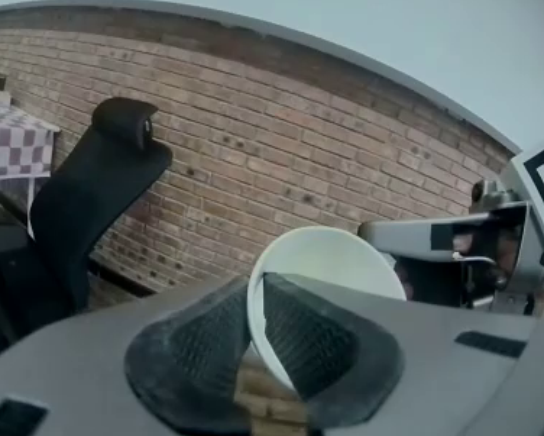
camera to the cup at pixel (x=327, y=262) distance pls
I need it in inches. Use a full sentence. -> The z-distance from the camera to the cup at pixel (x=327, y=262) is 5.3 inches.
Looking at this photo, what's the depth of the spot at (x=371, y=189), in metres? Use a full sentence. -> Relative to the camera, the spot at (x=371, y=189) sits at a depth of 0.906 metres.
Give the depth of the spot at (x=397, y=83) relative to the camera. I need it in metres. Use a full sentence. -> From the lens, the spot at (x=397, y=83) is about 0.751 metres away.
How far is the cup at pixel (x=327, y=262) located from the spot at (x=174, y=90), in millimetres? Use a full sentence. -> The vector from the cup at pixel (x=327, y=262) to the spot at (x=174, y=90) has a length of 946 millimetres.
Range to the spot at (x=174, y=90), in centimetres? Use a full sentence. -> The spot at (x=174, y=90) has a depth from the camera of 75.9 centimetres.
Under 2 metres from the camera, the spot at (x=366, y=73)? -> yes
